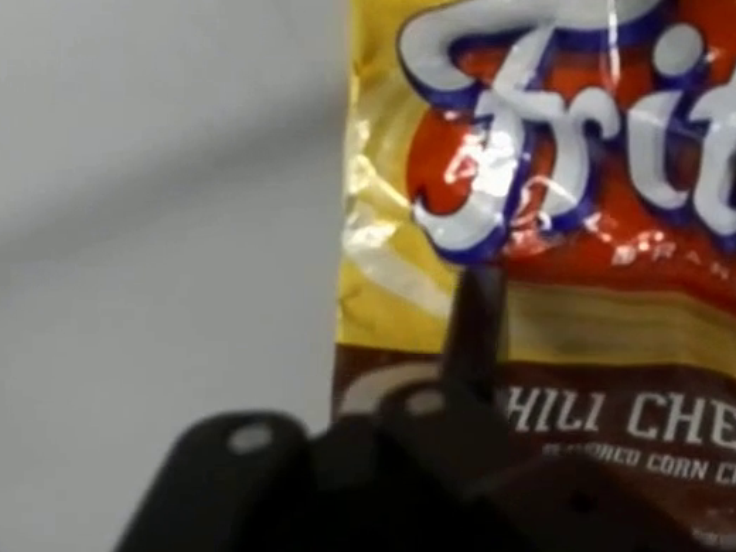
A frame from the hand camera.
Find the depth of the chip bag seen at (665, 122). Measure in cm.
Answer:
13.8 centimeters
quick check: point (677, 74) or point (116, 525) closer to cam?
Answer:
point (677, 74)
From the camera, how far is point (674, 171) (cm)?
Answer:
14.2 centimeters
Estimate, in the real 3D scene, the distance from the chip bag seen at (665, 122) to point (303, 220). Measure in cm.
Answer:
7.1 centimeters
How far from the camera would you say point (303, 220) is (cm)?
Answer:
18.4 centimeters
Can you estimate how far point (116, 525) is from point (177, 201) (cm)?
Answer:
6.7 centimeters
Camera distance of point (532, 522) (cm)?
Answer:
8.9 centimeters
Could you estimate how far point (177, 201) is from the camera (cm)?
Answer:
18.6 centimeters
